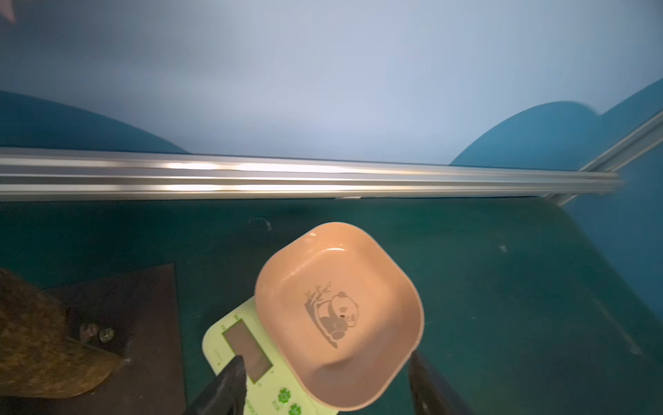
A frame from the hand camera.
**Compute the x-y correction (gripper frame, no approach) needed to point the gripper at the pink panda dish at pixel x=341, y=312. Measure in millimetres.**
right by 14, down by 94

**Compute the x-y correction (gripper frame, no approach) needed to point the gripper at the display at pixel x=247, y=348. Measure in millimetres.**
left by 76, down by 111

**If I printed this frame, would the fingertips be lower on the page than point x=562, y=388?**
no

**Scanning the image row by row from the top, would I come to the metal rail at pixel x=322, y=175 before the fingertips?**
yes

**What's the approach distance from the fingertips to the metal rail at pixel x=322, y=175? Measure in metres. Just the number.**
0.212

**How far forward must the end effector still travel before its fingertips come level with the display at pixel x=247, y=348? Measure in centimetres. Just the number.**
8.5

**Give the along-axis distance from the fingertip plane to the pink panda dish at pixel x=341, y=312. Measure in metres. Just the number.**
0.109

